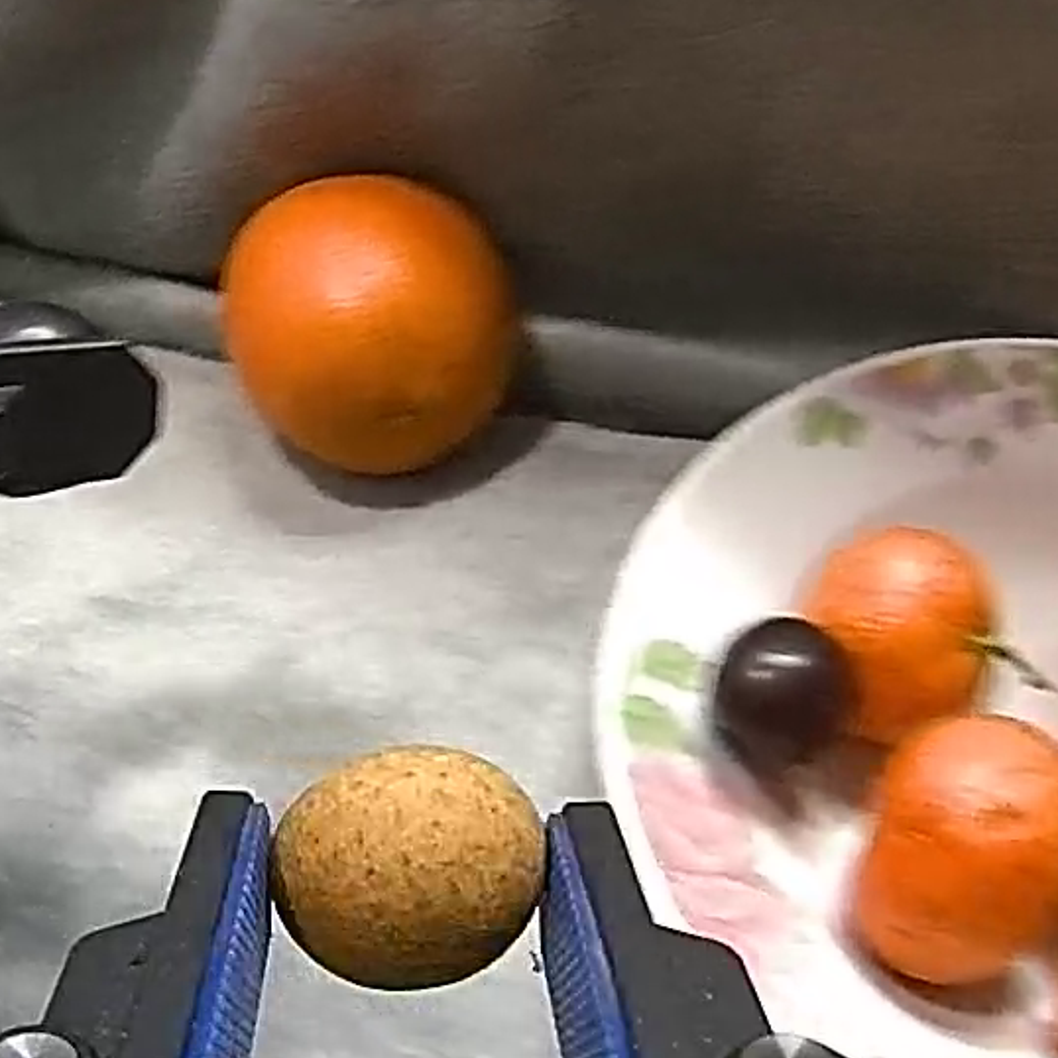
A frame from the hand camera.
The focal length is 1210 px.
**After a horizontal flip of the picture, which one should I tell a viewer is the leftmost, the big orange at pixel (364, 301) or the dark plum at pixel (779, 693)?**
the dark plum

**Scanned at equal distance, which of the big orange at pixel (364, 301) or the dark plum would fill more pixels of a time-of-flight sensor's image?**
the big orange

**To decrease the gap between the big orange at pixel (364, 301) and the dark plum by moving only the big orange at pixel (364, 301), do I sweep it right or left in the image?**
right

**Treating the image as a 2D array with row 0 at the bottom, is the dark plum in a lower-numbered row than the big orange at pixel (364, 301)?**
yes

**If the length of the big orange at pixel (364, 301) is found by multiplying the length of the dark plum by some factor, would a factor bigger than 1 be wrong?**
no

